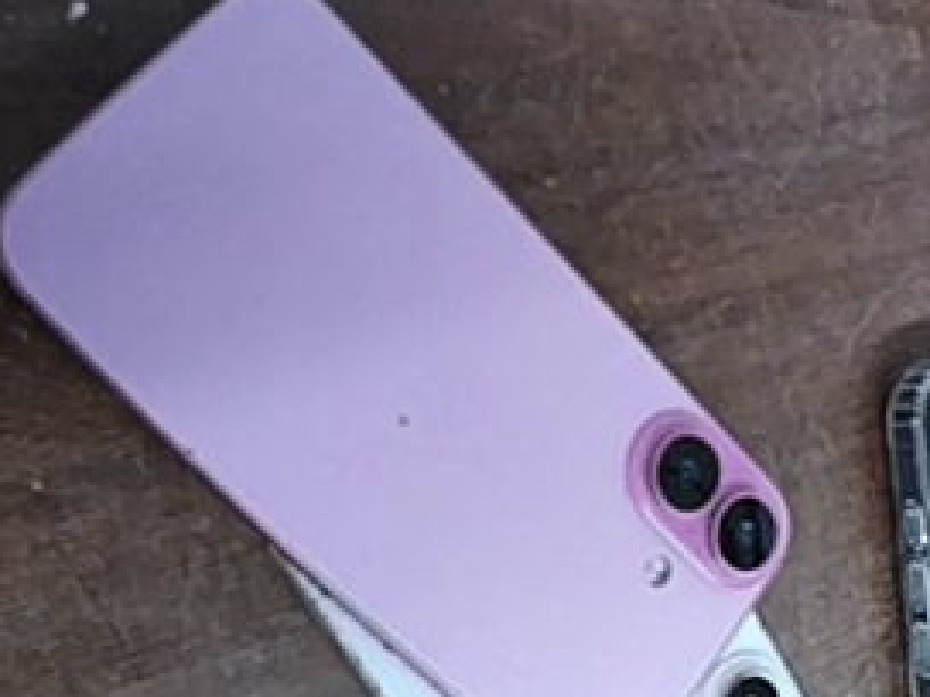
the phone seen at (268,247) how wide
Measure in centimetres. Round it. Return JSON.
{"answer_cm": 7}
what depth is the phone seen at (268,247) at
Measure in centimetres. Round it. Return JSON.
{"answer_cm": 18}
